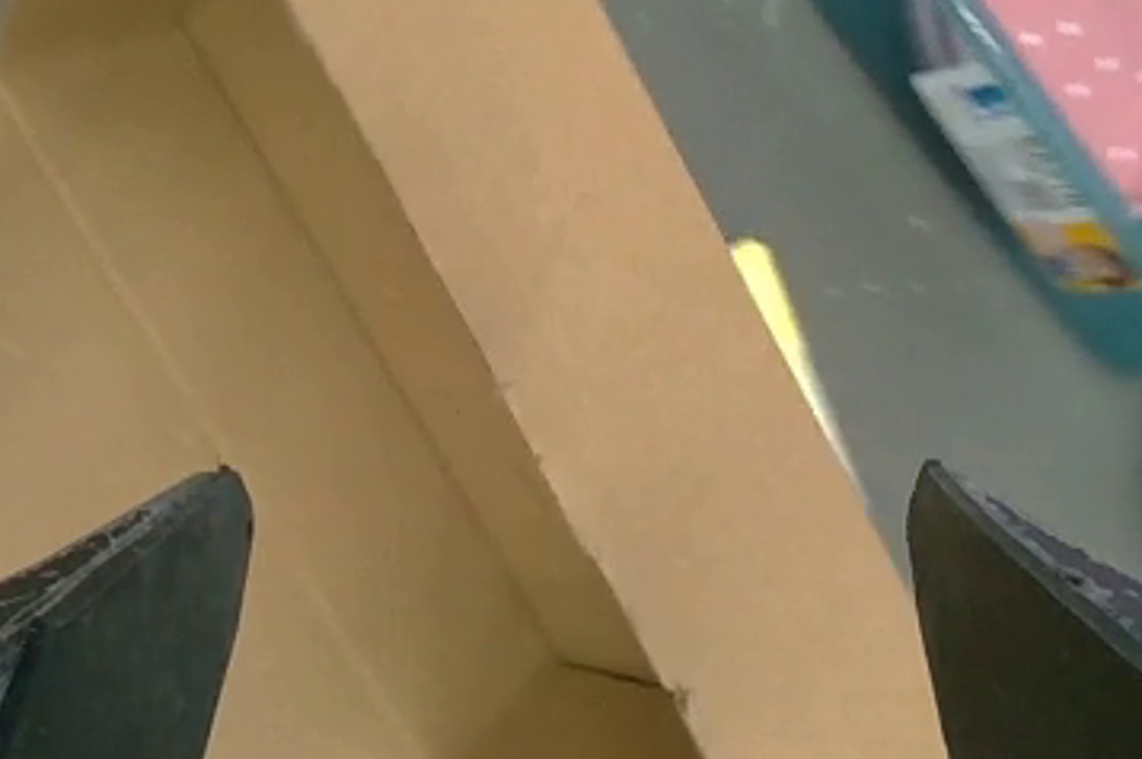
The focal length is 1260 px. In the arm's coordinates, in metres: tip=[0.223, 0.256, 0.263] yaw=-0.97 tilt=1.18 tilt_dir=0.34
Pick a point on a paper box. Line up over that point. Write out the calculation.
Paper box: at (301, 192)
Spot straight below the gripper: (132, 561)
Gap right in the image: about 0.038 m
Gap up in the image: about 0.112 m
Image right, in the arm's axes = (cos(yaw), sin(yaw)) = (cos(-0.97), sin(-0.97)) = (0.565, -0.825)
Image up, in the arm's axes = (-sin(yaw), cos(yaw)) = (0.825, 0.565)
Move = gap right * image right + gap up * image up = 0.038 * (0.565, -0.825) + 0.112 * (0.825, 0.565) = (0.114, 0.032) m
Goal = tip + move = (0.223, 0.256) + (0.114, 0.032) = (0.337, 0.288) m
Distance to move = sqrt(0.114^2 + 0.032^2) = 0.118 m
Lined up already (within 0.02 m)? 0.118 >= 0.02, so no
